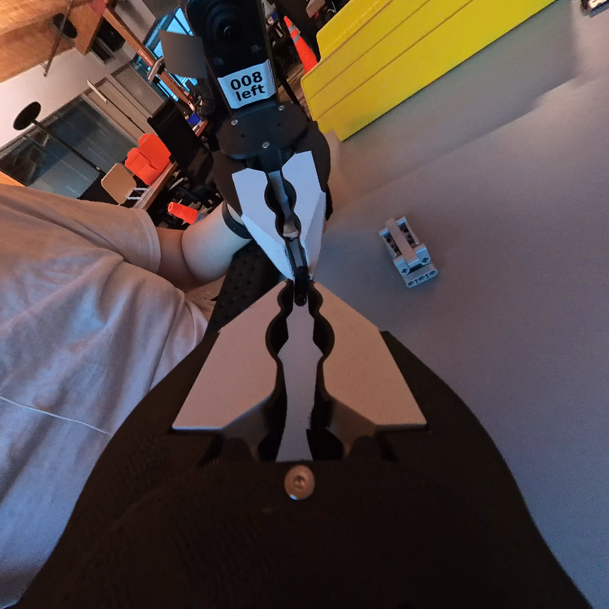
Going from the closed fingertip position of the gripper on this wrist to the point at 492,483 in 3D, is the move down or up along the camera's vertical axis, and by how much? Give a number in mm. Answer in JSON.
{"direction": "down", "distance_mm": 51}

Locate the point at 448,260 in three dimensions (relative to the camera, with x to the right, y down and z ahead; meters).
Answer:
(0.107, -0.033, 0.191)

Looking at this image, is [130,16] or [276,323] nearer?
[276,323]

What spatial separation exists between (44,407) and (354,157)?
1.432 ft

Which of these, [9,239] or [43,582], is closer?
[43,582]

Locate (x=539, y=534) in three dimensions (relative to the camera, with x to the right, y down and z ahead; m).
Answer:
(0.043, 0.042, 0.047)

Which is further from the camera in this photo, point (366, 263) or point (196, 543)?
point (366, 263)

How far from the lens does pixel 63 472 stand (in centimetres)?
22.2

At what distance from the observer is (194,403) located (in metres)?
0.07

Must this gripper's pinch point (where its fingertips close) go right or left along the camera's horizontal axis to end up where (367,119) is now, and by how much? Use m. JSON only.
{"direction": "right", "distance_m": 0.093}

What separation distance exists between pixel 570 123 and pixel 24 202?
1.761 ft

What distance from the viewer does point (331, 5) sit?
106.4 cm

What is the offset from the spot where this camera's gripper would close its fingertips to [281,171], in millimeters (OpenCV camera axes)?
(-16, -86, 37)

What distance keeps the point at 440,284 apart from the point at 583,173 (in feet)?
0.36

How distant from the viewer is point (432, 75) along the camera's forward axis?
323mm

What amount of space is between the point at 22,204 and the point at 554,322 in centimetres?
50.7

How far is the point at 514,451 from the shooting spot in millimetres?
119

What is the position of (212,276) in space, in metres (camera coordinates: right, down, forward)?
(-0.161, -0.048, 0.446)

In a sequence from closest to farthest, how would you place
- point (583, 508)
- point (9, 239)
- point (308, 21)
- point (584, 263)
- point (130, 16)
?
1. point (583, 508)
2. point (584, 263)
3. point (9, 239)
4. point (308, 21)
5. point (130, 16)

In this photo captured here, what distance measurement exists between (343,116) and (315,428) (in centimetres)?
40.8

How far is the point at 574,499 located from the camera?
103 mm

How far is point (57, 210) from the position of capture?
0.32m

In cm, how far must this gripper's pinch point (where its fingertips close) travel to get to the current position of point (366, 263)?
10.8

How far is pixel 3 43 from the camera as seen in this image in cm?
403.1

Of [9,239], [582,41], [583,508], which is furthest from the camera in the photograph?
[9,239]

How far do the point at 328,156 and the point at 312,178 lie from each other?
0.02 m

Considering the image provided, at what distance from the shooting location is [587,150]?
0.17 metres
